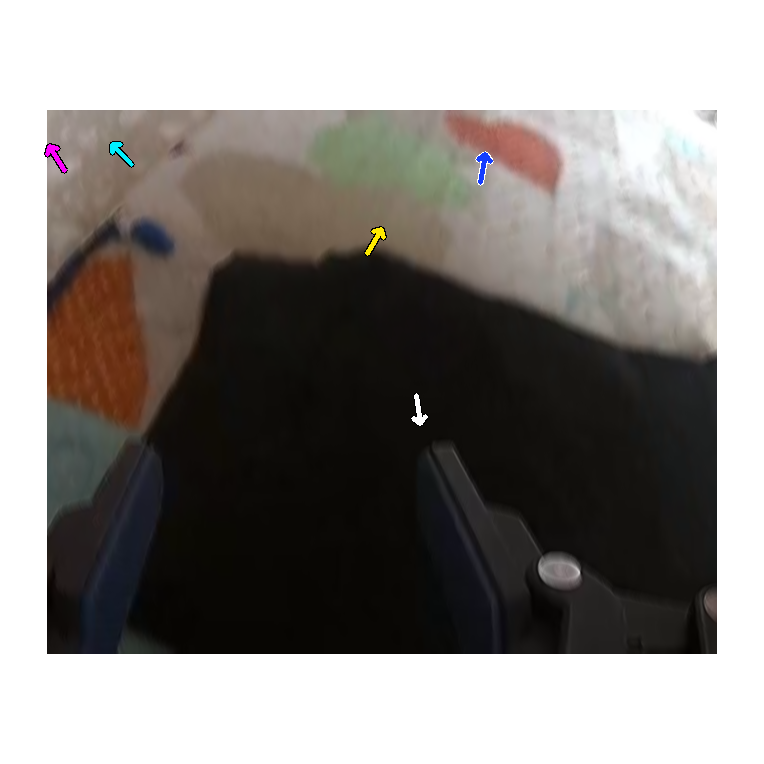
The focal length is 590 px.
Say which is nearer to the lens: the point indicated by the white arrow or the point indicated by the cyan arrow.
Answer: Closer: the point indicated by the white arrow
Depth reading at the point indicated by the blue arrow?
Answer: It's 35.3 centimeters away.
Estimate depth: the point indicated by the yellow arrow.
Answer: It's about 27.0 centimeters away.
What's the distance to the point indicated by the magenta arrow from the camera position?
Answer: 23.1 centimeters or so.
